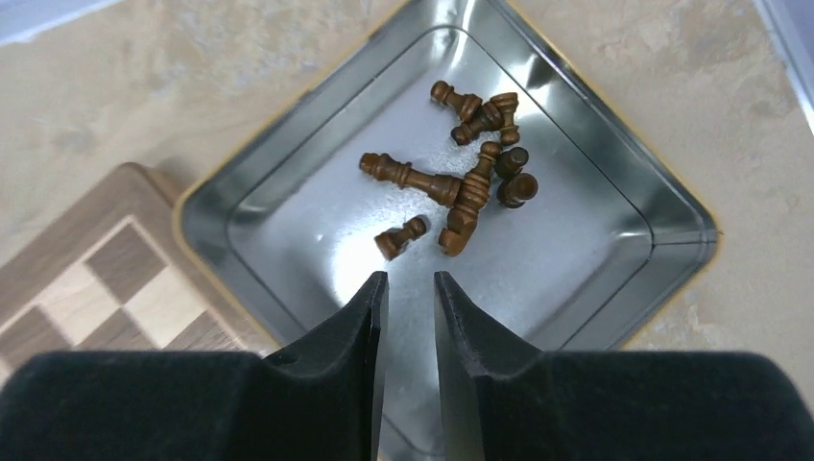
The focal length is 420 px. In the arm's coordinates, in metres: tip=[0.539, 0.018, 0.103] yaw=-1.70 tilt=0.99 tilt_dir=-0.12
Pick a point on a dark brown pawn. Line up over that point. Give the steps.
Dark brown pawn: at (391, 240)
Where the gripper would land: (414, 279)
Offset right in the picture ≈ -0.013 m
Offset up in the picture ≈ 0.021 m
Picture right, in the arm's axes = (cos(yaw), sin(yaw)) = (cos(-1.70), sin(-1.70)) = (-0.129, -0.992)
Picture up, in the arm's axes = (-sin(yaw), cos(yaw)) = (0.992, -0.129)
Move = offset right × picture right + offset up × picture up = -0.013 × (-0.129, -0.992) + 0.021 × (0.992, -0.129) = (0.023, 0.010) m
New position = tip + move = (0.539, 0.018) + (0.023, 0.010) = (0.562, 0.028) m
Distance to move = √(0.023² + 0.010²) = 0.025 m
Lined up before moving (within 0.02 m)? 0.025 ≥ 0.02, so no
